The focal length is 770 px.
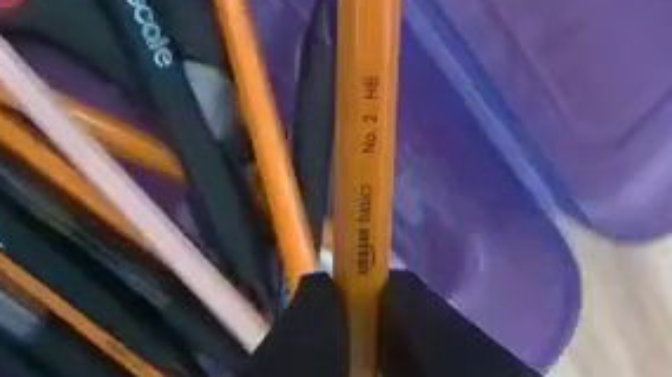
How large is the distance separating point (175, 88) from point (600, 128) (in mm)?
131

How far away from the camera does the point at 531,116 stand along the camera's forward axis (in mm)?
226

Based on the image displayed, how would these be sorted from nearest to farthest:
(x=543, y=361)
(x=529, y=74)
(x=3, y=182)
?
1. (x=3, y=182)
2. (x=543, y=361)
3. (x=529, y=74)

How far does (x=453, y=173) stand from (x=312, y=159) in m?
0.05

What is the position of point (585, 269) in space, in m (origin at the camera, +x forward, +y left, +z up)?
(0.250, -0.079, -0.026)

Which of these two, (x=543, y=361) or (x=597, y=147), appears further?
(x=597, y=147)

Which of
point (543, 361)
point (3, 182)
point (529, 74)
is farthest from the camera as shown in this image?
point (529, 74)

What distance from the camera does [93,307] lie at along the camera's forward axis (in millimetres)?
169

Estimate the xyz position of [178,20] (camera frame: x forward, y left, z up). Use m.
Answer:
(0.175, 0.037, 0.039)

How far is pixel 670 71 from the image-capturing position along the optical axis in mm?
241

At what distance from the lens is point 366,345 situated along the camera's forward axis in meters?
0.09

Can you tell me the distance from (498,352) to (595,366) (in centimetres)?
19.3

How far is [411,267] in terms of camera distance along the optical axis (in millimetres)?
220

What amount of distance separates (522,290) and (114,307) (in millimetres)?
114

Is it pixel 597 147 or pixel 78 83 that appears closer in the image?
pixel 78 83

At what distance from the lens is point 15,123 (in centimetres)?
16.0

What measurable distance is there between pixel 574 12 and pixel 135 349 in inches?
6.14

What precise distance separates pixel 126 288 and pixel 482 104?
0.311ft

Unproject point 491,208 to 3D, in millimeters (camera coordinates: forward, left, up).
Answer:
(223, -44, -6)

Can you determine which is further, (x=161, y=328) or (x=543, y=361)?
(x=543, y=361)

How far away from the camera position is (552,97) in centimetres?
22.9

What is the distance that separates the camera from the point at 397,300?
3.69 inches

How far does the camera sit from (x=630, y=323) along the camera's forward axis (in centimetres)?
26.0
